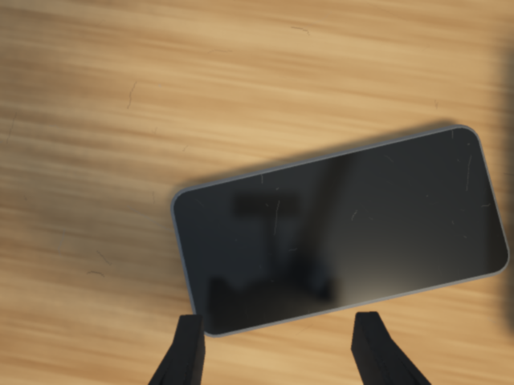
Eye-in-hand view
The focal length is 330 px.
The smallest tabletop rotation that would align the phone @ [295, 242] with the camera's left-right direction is 13 degrees.
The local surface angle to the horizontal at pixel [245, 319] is 0 degrees.
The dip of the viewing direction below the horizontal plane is 87 degrees.
